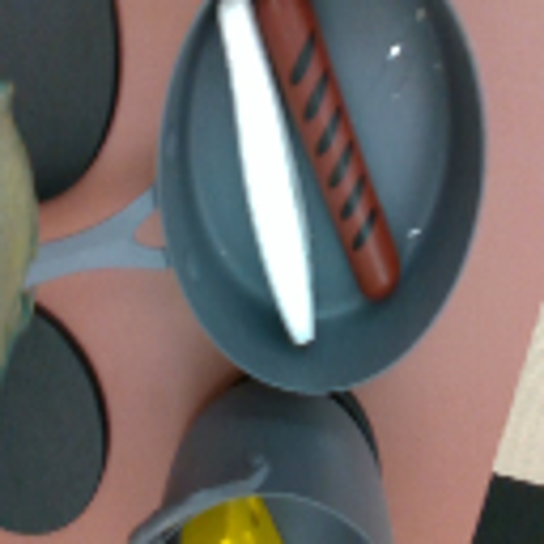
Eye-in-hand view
- Of the point at (197, 363) and the point at (99, 244), which is a longer way from the camera?
- The point at (197, 363) lies farther out.
- Of the point at (240, 478) and the point at (431, 384), which is a longer way from the camera?
- The point at (431, 384) lies farther out.
- Measure how far the point at (197, 363) and the point at (431, 439) are from each other.
- That's roughly 11.9 centimetres.
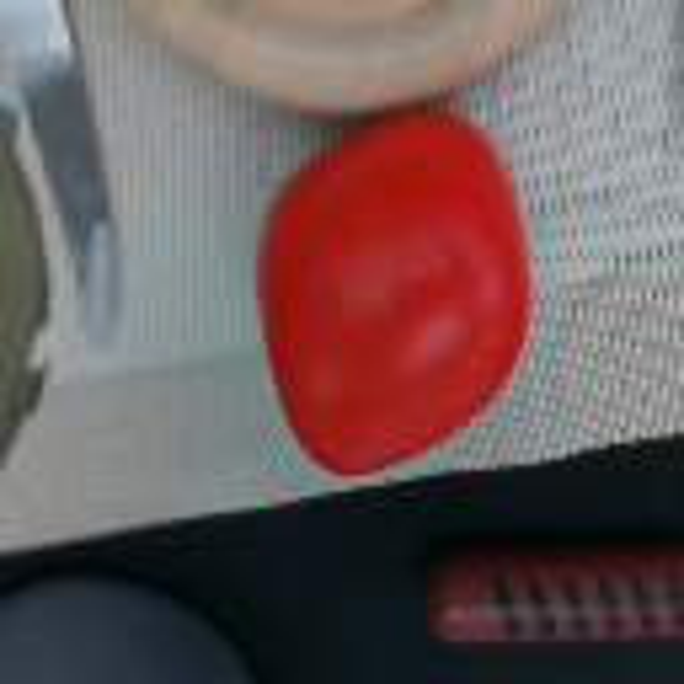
- Of the point at (553, 323) and the tomato at (398, 291), which is a longer way from the camera?
- The point at (553, 323) lies farther out.
- Of the point at (558, 259) and the point at (419, 259), which is a longer way from the camera?
- The point at (558, 259) lies farther out.
- Measure how far the tomato at (398, 291) and the point at (601, 168) are from each other.
- That's roughly 6.1 centimetres.
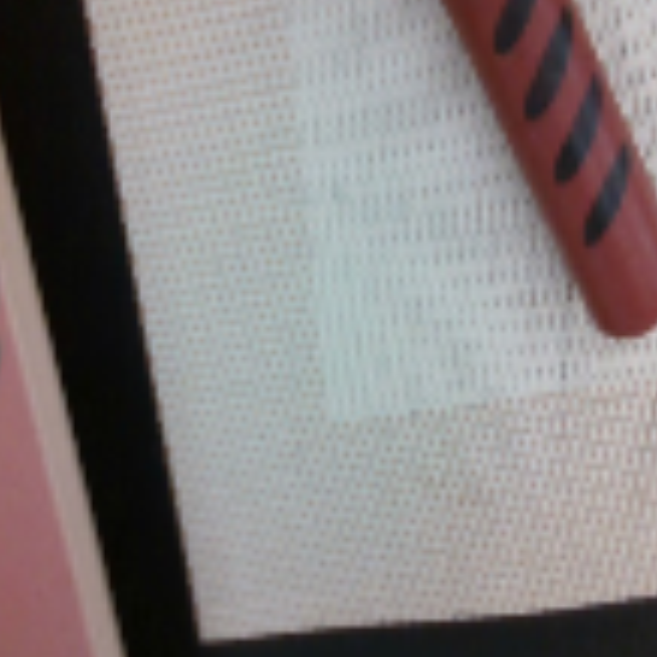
- Of the point at (39, 503) and the placemat at (388, 455), which is a longer way from the camera?
- The placemat at (388, 455) lies farther out.
- Of the brown sausage stick at (563, 117) and the point at (370, 461), which is a longer way from the camera?
- The point at (370, 461) lies farther out.
- Measure how far the point at (370, 461) and the brown sausage stick at (563, 117) are from each other.
- That's roughly 7.7 centimetres.
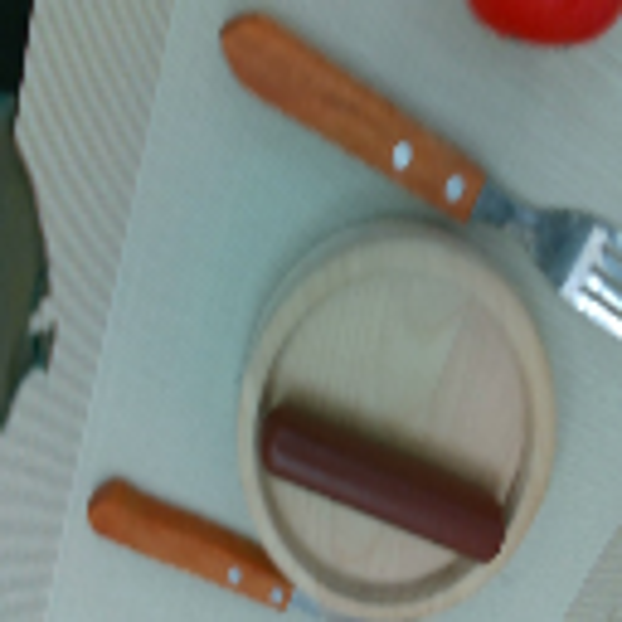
- Measure how far the brown sausage stick at (381, 478) and the wooden-handled fork at (352, 114) are from each other.
- That's roughly 11.4 centimetres.
